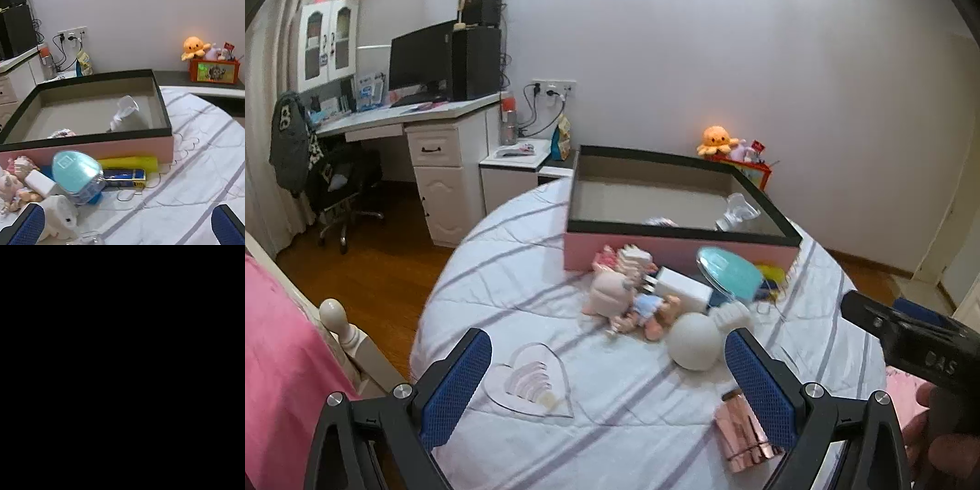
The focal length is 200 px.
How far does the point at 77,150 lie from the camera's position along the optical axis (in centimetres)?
26.3

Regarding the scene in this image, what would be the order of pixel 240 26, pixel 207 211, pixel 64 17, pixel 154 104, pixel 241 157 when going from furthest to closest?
pixel 64 17, pixel 240 26, pixel 154 104, pixel 241 157, pixel 207 211

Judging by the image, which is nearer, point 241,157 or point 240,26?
point 241,157

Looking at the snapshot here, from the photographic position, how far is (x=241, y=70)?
1293mm

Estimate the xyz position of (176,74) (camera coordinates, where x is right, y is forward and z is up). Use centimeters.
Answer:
(37.6, 134.7, 34.2)

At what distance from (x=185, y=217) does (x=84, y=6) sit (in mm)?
1462

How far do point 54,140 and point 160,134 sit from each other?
0.456 ft

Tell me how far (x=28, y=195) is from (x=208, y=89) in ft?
3.75

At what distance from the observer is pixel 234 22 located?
3.656ft

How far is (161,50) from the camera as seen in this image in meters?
1.35

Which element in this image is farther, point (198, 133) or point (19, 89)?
point (19, 89)

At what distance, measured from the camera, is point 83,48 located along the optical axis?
1.45m

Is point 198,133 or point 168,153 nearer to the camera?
point 168,153

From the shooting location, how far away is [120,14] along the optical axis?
1261 millimetres

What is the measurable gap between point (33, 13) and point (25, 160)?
152.4 cm

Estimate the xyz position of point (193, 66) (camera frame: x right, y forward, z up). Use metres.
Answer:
(0.440, 1.178, 0.361)

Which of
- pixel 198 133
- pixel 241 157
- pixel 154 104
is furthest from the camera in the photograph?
pixel 154 104

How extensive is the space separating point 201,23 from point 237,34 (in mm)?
268

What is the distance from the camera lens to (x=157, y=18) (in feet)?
4.04

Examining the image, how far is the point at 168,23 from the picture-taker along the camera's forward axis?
4.067 feet

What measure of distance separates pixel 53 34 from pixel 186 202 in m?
1.56

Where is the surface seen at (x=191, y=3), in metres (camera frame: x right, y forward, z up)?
(0.446, 1.123, 0.820)

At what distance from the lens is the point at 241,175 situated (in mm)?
230
